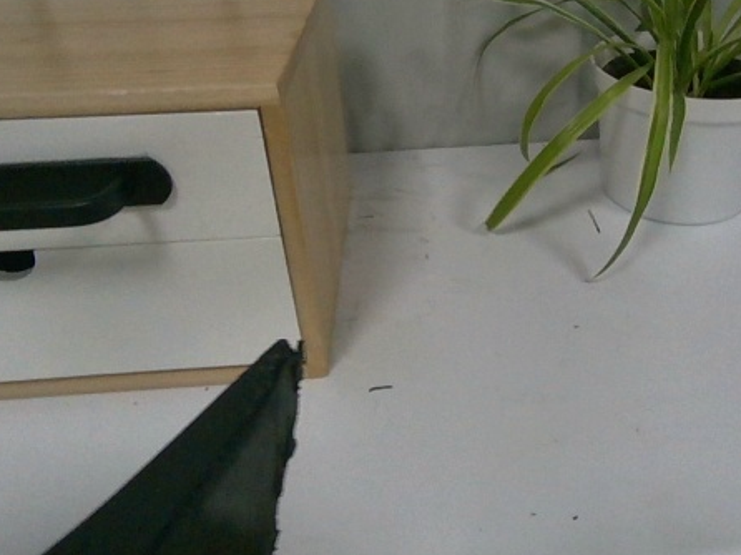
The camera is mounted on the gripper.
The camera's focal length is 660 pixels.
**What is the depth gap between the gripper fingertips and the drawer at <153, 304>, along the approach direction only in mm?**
241 mm

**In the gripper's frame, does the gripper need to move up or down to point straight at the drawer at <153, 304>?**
down

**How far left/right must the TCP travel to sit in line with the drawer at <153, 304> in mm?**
195 mm to the left

